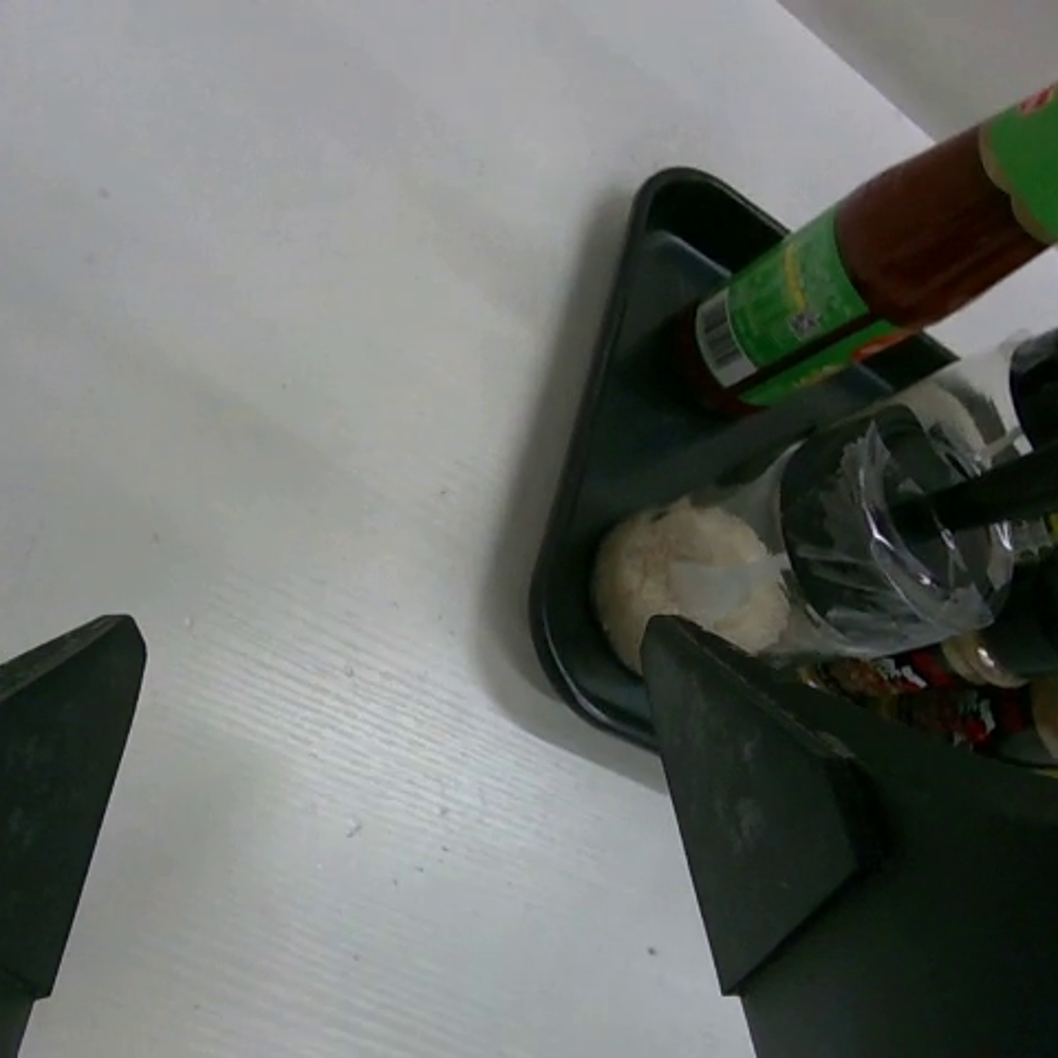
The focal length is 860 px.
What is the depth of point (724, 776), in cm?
11.3
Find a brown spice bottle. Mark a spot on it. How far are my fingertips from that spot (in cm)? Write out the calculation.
Where the fingertips would meet: pixel (388, 637), depth ≈ 14.9 cm
Brown spice bottle: pixel (968, 210), depth ≈ 24.9 cm
Forward = object depth − fingertip depth = 24.9 − 14.9 = 10.0 cm
Right of the fingertips ≈ 16.7 cm
Down from the fingertips ≈ -11.4 cm
Total distance = √(forward² + right² + down²) = √(10.0² + 16.7² + (-11.4)²) = 22.6 cm
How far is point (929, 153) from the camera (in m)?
0.262
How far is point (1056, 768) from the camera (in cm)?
29.4
